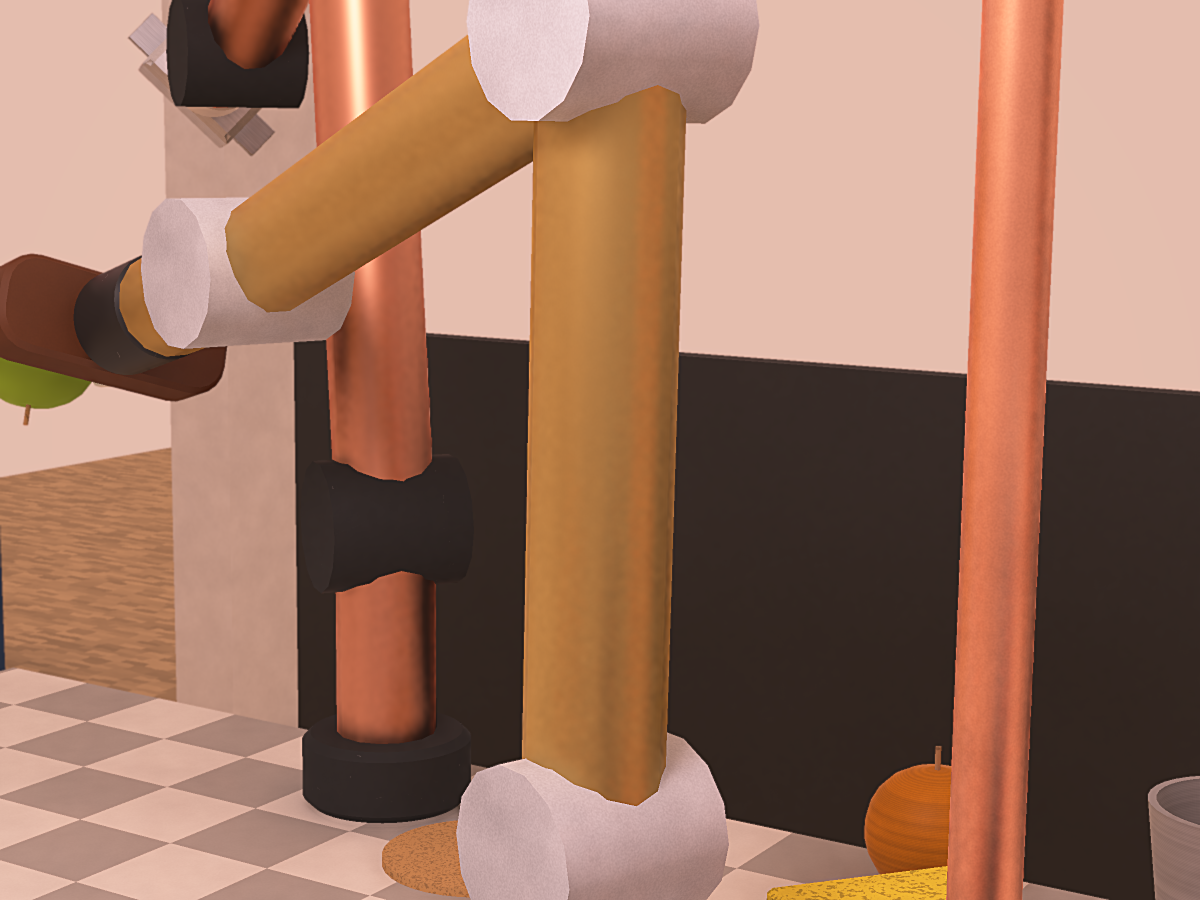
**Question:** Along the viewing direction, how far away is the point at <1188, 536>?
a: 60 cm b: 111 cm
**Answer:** b

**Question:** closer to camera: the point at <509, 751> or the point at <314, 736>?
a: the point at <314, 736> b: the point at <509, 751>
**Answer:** a

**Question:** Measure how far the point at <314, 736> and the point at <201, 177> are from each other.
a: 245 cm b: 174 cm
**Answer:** a

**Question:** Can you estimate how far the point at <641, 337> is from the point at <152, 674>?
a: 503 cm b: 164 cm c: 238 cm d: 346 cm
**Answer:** d

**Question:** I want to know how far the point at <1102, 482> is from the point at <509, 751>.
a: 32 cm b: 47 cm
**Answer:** b

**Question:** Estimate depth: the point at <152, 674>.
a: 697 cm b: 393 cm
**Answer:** b

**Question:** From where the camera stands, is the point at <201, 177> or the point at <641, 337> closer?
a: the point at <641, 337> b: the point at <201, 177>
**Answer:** a

